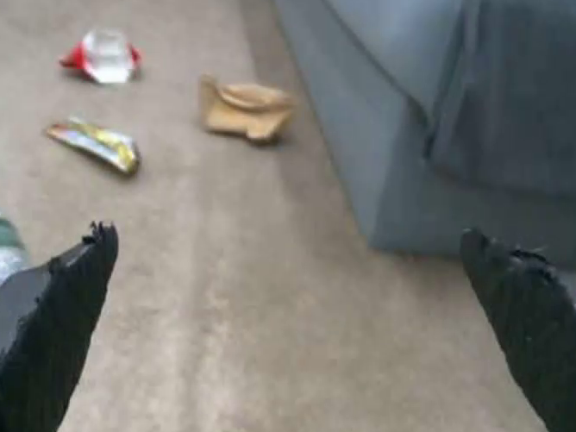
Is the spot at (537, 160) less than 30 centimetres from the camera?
no

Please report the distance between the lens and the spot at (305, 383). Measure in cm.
43.4

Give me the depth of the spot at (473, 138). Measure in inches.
18.5

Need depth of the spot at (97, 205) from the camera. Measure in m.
0.575

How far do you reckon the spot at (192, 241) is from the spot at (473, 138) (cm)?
35.1

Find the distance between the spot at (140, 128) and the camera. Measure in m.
0.756

